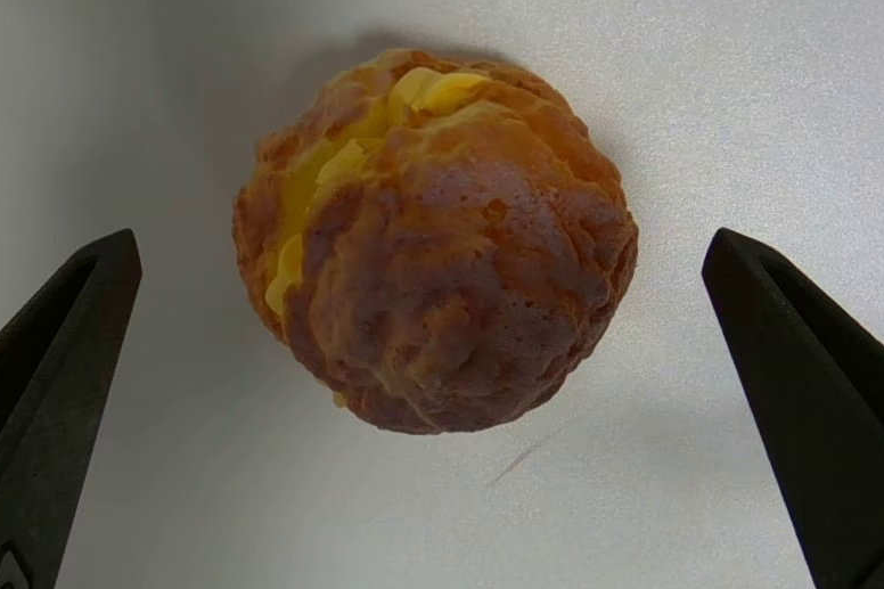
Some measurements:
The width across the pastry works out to 0.066 m.
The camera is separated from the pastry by 0.116 m.
